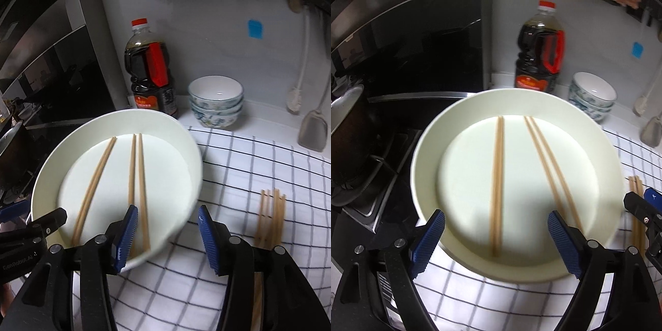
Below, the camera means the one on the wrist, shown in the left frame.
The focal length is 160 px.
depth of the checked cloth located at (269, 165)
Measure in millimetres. 255 mm.
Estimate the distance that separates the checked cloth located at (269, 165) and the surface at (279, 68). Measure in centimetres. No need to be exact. 24 cm.
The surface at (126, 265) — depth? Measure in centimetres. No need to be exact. 12 cm.
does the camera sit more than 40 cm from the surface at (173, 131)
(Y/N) N.
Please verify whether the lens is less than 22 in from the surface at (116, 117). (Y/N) Y.
